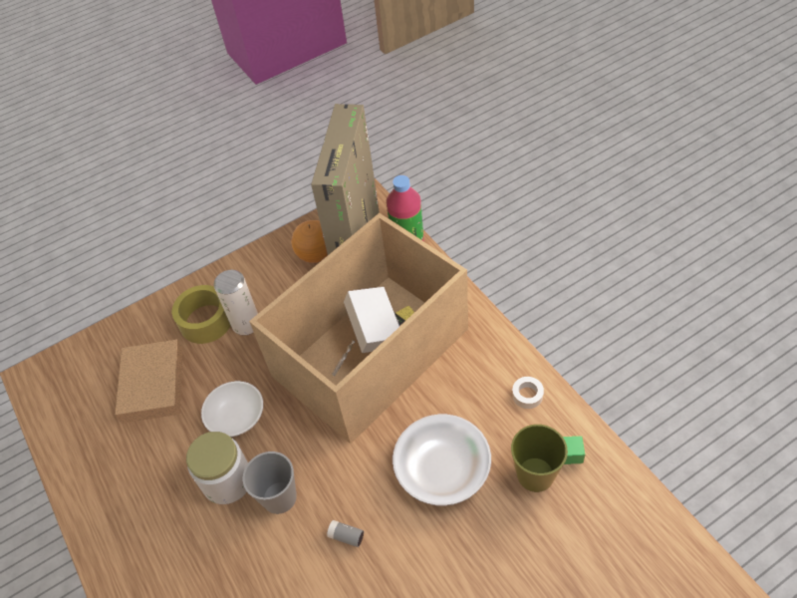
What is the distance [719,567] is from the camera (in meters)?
1.127

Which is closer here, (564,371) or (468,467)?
(468,467)

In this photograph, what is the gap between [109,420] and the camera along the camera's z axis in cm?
135.8

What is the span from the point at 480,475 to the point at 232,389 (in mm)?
452

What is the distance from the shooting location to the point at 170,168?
3.080m

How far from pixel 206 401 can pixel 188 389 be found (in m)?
0.070

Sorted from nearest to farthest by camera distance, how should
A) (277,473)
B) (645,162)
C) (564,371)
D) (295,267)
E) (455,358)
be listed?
1. (277,473)
2. (455,358)
3. (295,267)
4. (564,371)
5. (645,162)

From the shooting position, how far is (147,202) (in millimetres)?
2977

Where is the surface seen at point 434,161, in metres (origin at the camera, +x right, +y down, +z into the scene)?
(0.138, -0.521, 2.981)

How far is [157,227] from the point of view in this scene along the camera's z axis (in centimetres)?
289.4

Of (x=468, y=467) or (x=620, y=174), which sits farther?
(x=620, y=174)

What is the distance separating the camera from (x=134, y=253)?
282.6 cm

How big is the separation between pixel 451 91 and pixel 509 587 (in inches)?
96.28

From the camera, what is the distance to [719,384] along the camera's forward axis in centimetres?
232.0

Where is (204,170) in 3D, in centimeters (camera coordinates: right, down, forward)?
(-75.6, -50.0, 305.7)

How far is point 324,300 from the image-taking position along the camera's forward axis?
136.6 cm

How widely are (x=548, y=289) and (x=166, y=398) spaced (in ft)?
5.054
